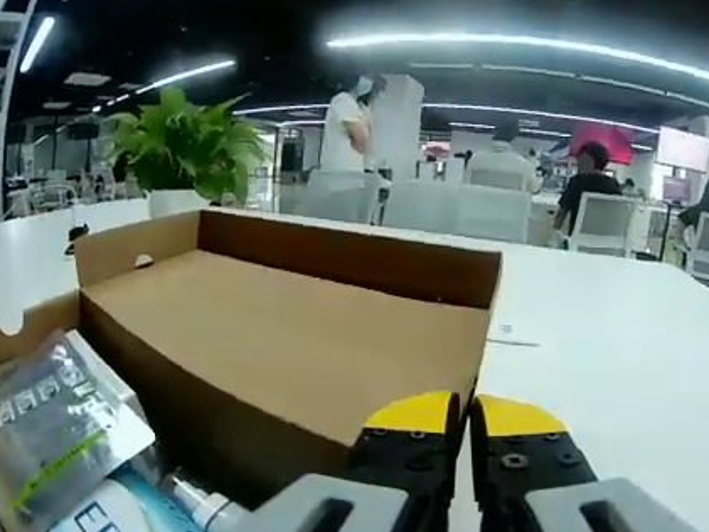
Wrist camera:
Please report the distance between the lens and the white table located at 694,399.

I'd say 20.6cm.

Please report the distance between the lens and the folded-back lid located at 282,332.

I'd say 21.2cm.

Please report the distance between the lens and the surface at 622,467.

I'd say 16.7cm.

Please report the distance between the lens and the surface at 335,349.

I'd say 19.7cm.

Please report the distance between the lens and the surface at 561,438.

I'd say 7.2cm.

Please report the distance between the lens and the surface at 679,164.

I'd say 208.3cm.

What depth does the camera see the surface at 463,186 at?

Close to 101.0cm.

